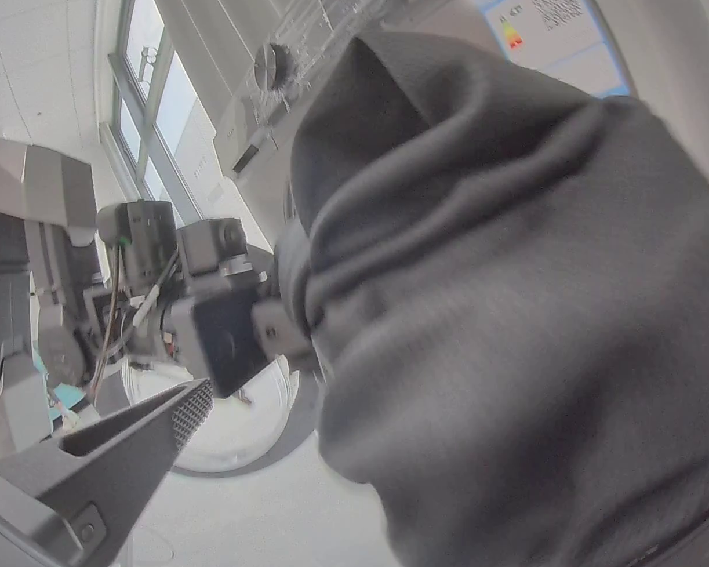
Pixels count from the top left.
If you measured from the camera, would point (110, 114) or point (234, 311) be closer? point (234, 311)
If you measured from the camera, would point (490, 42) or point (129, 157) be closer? point (490, 42)
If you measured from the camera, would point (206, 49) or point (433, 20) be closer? point (433, 20)
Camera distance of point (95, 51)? 1642 millimeters
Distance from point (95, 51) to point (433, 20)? 3356 millimeters
